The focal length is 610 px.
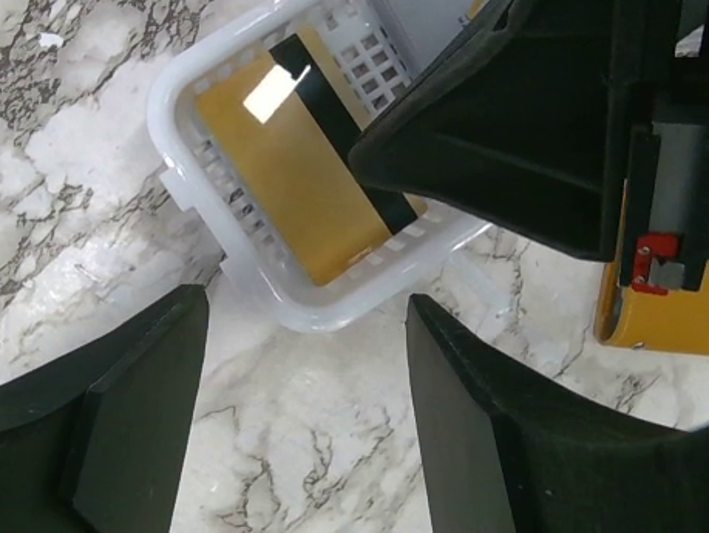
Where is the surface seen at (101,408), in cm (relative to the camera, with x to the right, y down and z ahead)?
(-3.5, 2.0, 8.3)

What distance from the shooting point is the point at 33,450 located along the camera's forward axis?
0.065 meters

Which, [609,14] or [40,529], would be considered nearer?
[40,529]

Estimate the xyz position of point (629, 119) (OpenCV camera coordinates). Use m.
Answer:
(0.052, -0.028, 0.116)

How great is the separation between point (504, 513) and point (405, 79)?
7.96 inches

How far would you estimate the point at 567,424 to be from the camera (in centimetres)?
7.3

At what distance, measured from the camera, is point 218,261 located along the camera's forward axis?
0.240 metres

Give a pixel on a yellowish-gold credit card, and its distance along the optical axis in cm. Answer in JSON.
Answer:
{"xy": [284, 173], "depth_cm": 22.6}

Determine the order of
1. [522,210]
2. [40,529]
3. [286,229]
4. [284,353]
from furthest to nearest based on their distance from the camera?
[284,353]
[286,229]
[522,210]
[40,529]

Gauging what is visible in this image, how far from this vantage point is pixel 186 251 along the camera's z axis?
236mm

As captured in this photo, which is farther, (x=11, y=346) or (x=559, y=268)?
(x=559, y=268)

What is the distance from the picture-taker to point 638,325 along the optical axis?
27.2cm

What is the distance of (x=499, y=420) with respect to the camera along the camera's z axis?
0.075 meters

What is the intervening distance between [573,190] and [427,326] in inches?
2.41

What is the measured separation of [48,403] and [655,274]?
4.69 inches

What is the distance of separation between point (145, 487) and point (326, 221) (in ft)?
0.459

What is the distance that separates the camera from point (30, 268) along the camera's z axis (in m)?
0.223

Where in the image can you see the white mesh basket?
(184, 166)

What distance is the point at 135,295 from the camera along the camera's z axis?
0.768 ft
